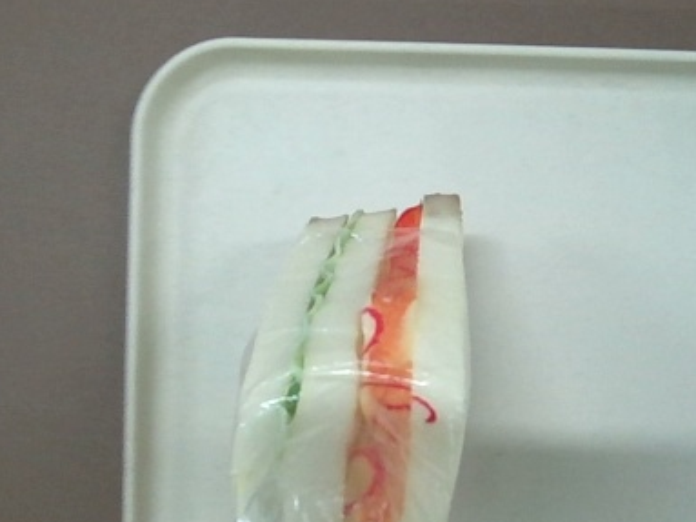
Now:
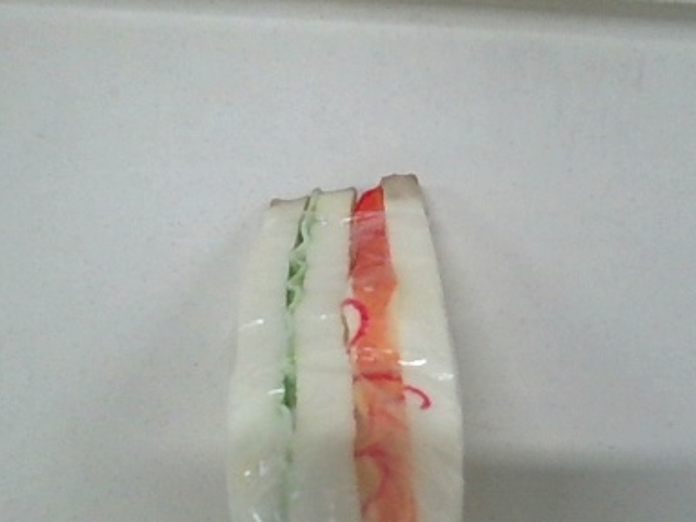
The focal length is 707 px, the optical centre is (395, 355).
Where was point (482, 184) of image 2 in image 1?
[662, 231]
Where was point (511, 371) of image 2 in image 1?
[685, 396]
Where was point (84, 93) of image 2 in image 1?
[314, 155]
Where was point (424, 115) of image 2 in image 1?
[610, 170]
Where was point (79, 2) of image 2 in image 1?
[310, 76]
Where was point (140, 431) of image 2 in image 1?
hidden
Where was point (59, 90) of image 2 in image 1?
[293, 152]
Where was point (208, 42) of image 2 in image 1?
[421, 108]
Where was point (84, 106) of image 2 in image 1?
[314, 166]
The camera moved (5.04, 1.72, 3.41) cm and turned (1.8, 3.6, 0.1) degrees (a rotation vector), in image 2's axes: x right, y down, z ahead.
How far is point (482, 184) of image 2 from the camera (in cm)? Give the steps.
Match in image 1: (662, 231)
Lens distortion: small
Without the rotation = (662, 231) rotated by (-1.8, -3.6, -0.1) degrees = (611, 256)
Disparity in x = 611 - 482 = 129 px
Pixels from centre = 611 - 395 = 216 px
Depth = (focal length * move right - pixels from centre * move ahead) / disparity = (707 * 5.04 - 216 * 3.41) / 129 = (3563.28 - 736.56) / 129 = 2826.72 / 129 = 21.9 cm
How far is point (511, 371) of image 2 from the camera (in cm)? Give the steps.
Match in image 1: (685, 396)
Lens distortion: small
Without the rotation = (685, 396) rotated by (-1.8, -3.6, -0.1) degrees = (635, 417)
Disparity in x = 635 - 511 = 124 px
Pixels from centre = 635 - 395 = 240 px
Depth = (focal length * move right - pixels from centre * move ahead) / disparity = (707 * 5.04 - 240 * 3.41) / 124 = (3563.28 - 818.4) / 124 = 2744.88 / 124 = 22.1 cm
